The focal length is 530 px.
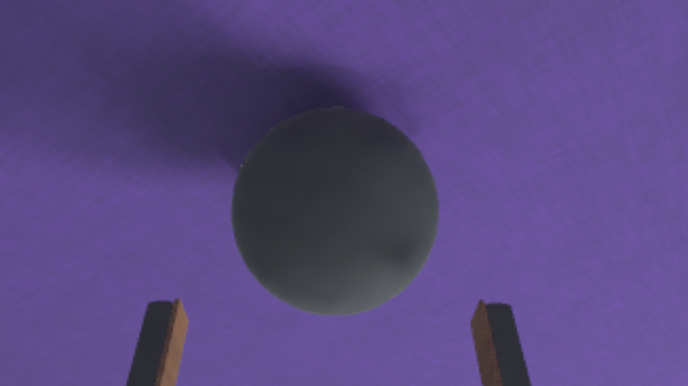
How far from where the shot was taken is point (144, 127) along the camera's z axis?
159 mm

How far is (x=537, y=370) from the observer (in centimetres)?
34.3

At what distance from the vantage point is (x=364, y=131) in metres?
0.128

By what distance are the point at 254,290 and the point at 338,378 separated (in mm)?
137

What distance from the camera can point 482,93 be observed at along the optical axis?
0.153 metres

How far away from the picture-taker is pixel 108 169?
17.3 cm

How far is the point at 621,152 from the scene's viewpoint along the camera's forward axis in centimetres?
17.5

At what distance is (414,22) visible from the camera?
135 millimetres

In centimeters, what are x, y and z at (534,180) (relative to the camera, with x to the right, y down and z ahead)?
(6.6, -0.3, 18.5)

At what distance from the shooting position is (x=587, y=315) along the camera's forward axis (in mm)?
275

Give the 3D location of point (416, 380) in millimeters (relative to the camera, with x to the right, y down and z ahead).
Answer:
(51, 131, 353)

